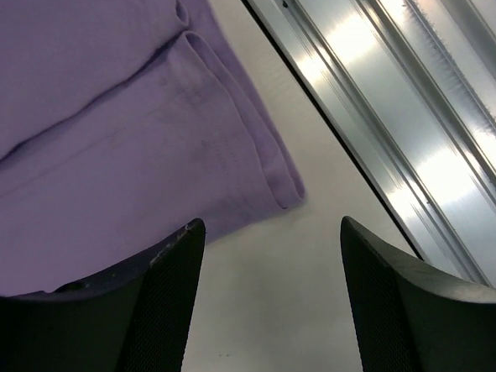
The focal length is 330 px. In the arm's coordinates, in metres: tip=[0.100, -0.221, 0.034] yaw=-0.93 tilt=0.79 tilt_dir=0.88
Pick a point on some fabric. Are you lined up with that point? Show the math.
Fabric: at (178, 145)
Where the gripper would land if lowered vertically: (283, 212)
Offset right in the image ≈ -0.059 m
Offset up in the image ≈ 0.036 m
Image right, in the arm's axes = (cos(yaw), sin(yaw)) = (cos(-0.93), sin(-0.93)) = (0.598, -0.802)
Image up, in the arm's axes = (-sin(yaw), cos(yaw)) = (0.802, 0.598)
Move = offset right × image right + offset up × image up = -0.059 × (0.598, -0.802) + 0.036 × (0.802, 0.598) = (-0.006, 0.069) m
Target = tip + move = (0.100, -0.221) + (-0.006, 0.069) = (0.094, -0.152) m
Length of the move = √((-0.006)² + 0.069²) = 0.069 m
Lined up (within 0.02 m)? 0.069 ≥ 0.02, so no
